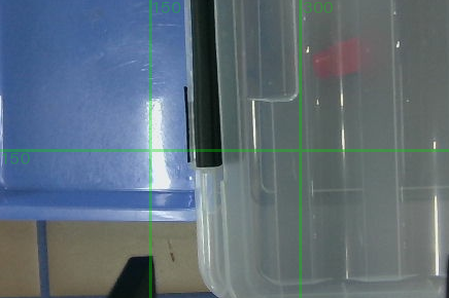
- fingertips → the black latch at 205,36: 189 millimetres.
